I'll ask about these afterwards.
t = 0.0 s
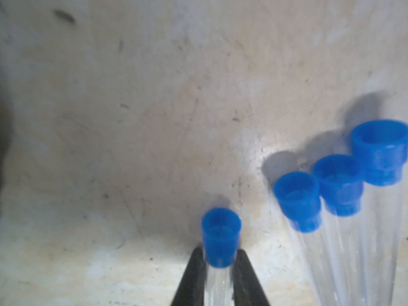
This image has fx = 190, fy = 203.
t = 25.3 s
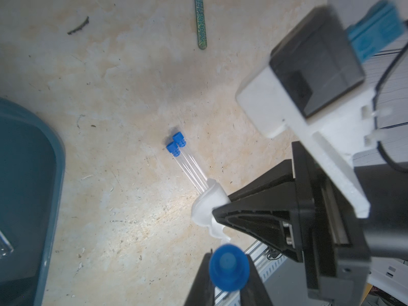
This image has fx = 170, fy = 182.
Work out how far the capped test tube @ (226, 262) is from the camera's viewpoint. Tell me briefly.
Depth: 7.3 cm.

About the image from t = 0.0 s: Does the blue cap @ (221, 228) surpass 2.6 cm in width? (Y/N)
N

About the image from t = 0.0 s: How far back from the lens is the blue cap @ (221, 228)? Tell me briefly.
Somewhere near 7.7 cm.

